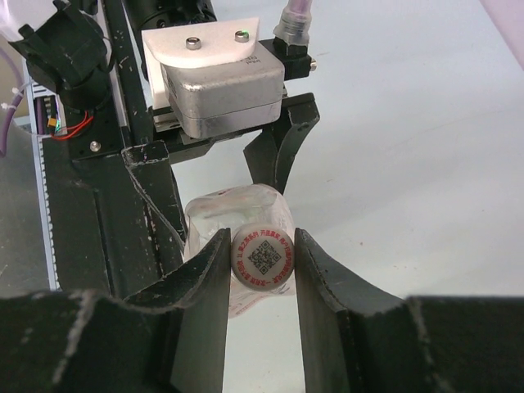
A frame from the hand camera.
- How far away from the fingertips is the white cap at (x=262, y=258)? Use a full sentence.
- Measured at the fingertips, my distance to the white cap at (x=262, y=258) is 1.5 cm.
